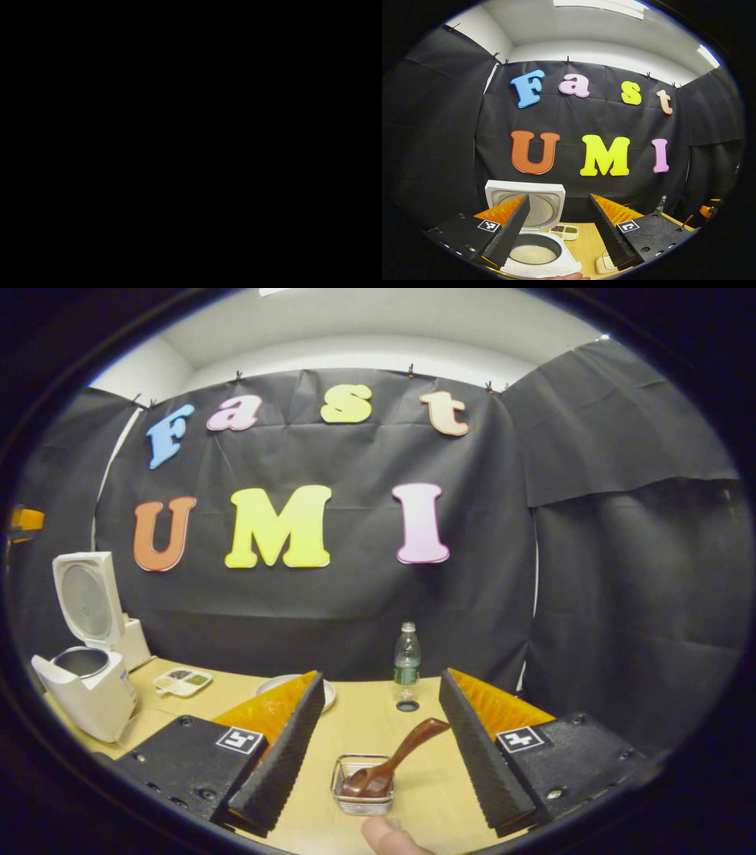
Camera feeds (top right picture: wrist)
- what depth is the spot at pixel (589, 113) at
Options: 54 inches | 31 inches | 17 inches | 94 inches
- 31 inches
- How much more distant from the viewpoint is the spot at pixel (489, 90) than the spot at pixel (469, 141)?
Options: 10 inches | 37 inches | 19 inches | 5 inches
- 5 inches
- Along the viewing direction, how far away is the spot at pixel (471, 82)?
Options: 33 inches | 15 inches | 23 inches
- 23 inches
- Check whether the distance from the camera to the spot at pixel (482, 101) is below 13 inches.
Options: No | Yes
- No
- Compare the depth of the spot at pixel (632, 125) and the spot at pixel (598, 198); which is closer to the camera?
Options: the spot at pixel (598, 198) | the spot at pixel (632, 125)
- the spot at pixel (598, 198)
- Please estimate how far the spot at pixel (589, 113) lies from the spot at pixel (471, 82).
Options: 34 inches | 20 inches | 58 inches | 12 inches
- 34 inches
- Judging from the image, how far is the spot at pixel (489, 90) from the spot at pixel (482, 101)?
Options: 3 inches | 5 inches | 8 inches
- 5 inches
